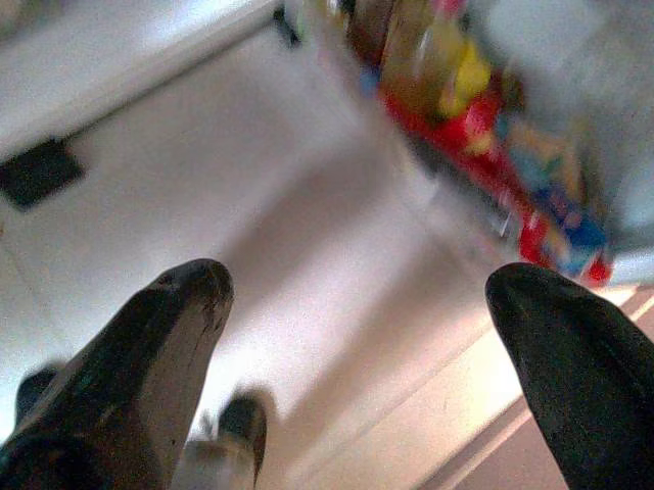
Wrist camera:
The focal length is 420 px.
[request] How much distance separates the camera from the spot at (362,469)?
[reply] 62.9 cm
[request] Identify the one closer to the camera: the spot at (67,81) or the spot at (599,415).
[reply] The spot at (599,415)
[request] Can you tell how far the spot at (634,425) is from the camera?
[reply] 5.8 cm
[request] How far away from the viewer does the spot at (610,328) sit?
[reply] 6.7 cm
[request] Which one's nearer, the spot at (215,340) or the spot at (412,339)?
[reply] The spot at (215,340)
